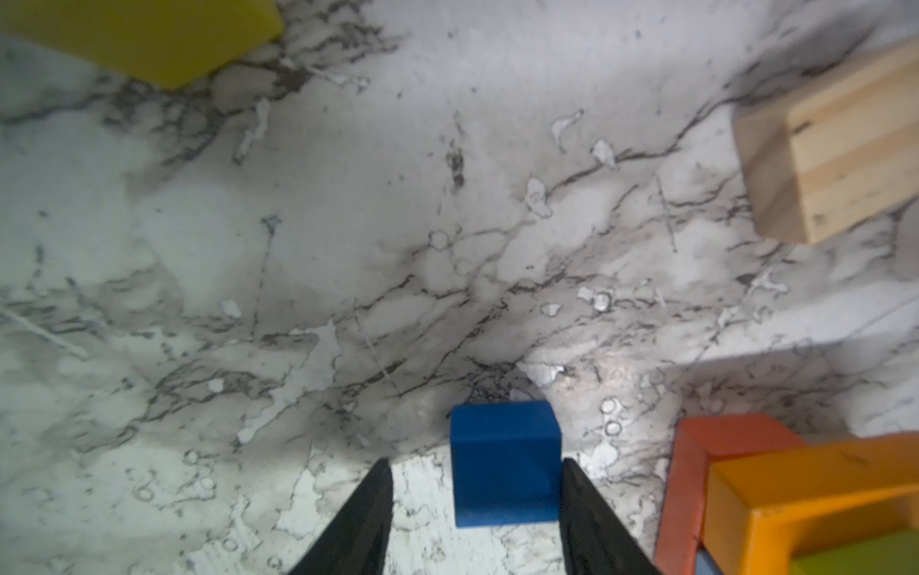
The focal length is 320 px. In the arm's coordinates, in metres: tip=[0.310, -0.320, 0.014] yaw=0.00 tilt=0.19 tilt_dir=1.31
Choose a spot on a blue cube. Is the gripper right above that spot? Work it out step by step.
Blue cube: pixel (505, 463)
Going straight down, the gripper lands at: (469, 481)
Error right in the picture ≈ 0.009 m
Error up in the picture ≈ 0.011 m
Picture right, in the arm's axes = (cos(yaw), sin(yaw)) = (cos(0.00), sin(0.00)) = (1.000, 0.000)
Picture up, in the arm's axes = (-sin(yaw), cos(yaw)) = (0.000, 1.000)
Move = error right × picture right + error up × picture up = 0.009 × (1.000, 0.000) + 0.011 × (0.000, 1.000) = (0.009, 0.011) m
Goal = tip + move = (0.310, -0.320) + (0.009, 0.011) = (0.319, -0.309) m
Distance to move = √(0.009² + 0.011²) = 0.014 m
Lined up (within 0.02 m)? 0.014 < 0.02, so yes
